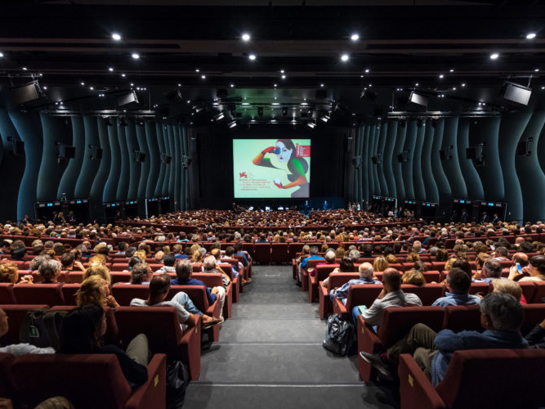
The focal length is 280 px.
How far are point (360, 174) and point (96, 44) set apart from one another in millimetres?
25842

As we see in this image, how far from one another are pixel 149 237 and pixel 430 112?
571 inches

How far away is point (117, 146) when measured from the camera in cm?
1974

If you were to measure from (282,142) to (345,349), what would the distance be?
25.5 m

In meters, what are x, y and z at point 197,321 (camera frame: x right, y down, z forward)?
(-0.83, 1.29, 3.10)

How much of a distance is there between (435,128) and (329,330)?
19.7 metres

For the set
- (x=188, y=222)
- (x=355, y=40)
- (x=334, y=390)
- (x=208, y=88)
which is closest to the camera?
(x=334, y=390)

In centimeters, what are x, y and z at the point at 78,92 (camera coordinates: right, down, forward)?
(-878, -506, 1272)

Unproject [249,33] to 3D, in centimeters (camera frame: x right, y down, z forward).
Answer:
(-50, -374, 618)

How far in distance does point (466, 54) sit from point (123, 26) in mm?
9186

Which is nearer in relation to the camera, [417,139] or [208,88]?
[208,88]

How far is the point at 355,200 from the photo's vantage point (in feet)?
99.3

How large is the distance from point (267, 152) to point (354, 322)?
24.9 m

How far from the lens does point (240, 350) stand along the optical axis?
3630 millimetres

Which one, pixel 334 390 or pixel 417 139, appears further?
pixel 417 139

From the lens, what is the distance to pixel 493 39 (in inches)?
243

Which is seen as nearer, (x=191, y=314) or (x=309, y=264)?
(x=191, y=314)

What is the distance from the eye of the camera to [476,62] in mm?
8407

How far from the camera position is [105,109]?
16474 mm

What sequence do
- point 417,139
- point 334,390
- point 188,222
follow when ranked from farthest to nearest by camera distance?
point 417,139, point 188,222, point 334,390

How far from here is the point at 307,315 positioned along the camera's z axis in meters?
4.85

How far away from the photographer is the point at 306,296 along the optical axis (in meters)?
5.87

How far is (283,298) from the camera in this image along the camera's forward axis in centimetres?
575
